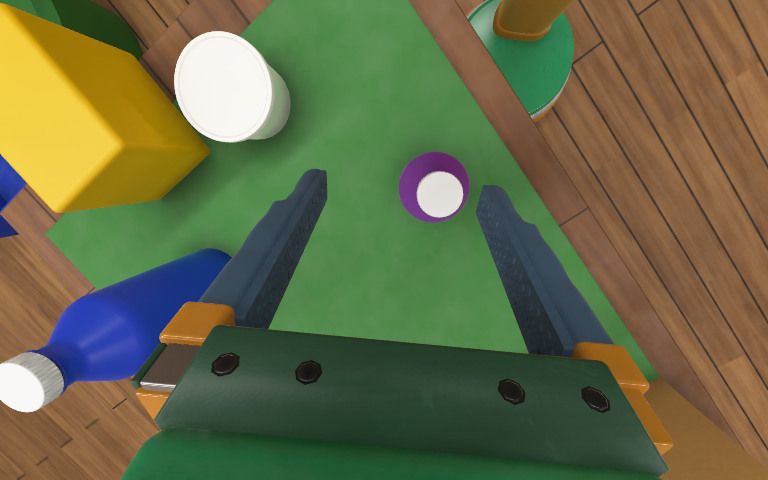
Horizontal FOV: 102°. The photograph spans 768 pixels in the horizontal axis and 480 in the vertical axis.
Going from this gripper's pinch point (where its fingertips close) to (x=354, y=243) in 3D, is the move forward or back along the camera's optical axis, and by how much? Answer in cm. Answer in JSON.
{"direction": "forward", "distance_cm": 33.0}

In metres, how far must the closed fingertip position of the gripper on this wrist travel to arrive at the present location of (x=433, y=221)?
0.173

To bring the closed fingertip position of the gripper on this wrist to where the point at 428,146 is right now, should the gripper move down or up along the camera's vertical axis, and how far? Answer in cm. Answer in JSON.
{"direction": "up", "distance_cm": 11.0}

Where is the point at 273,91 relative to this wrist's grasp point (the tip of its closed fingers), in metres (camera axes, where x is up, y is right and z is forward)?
(0.155, -0.144, 0.212)

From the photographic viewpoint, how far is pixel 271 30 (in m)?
0.435

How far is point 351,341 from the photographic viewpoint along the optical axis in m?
0.063

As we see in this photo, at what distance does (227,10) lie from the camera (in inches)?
17.32

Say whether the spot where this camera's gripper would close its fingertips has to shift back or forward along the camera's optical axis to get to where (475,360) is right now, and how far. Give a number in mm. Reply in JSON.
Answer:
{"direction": "back", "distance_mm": 105}

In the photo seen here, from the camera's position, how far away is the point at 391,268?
1.642ft

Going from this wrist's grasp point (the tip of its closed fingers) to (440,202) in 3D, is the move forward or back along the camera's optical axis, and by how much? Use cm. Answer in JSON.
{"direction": "forward", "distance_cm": 9.2}

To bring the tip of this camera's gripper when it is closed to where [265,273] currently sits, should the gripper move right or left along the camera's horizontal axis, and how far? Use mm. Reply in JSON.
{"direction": "left", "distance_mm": 46}

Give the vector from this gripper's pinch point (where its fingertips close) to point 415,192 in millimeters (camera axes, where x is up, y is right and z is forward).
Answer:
(20, 20, 135)

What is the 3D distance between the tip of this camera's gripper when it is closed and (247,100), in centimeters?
31.3

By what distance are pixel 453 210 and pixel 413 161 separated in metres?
0.090

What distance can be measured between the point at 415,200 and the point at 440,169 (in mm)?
38

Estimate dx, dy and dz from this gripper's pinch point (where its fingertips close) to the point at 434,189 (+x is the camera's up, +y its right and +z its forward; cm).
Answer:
(1.6, 3.1, 9.0)

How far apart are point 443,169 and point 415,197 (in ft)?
0.122

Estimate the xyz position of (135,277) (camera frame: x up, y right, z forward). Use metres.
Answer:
(-0.046, -0.307, 0.385)

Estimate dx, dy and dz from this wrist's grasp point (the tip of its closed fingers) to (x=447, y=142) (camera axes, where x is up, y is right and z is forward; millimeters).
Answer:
(115, 81, 282)

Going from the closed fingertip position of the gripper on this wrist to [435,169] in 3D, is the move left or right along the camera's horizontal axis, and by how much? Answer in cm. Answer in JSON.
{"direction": "right", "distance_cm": 3.9}
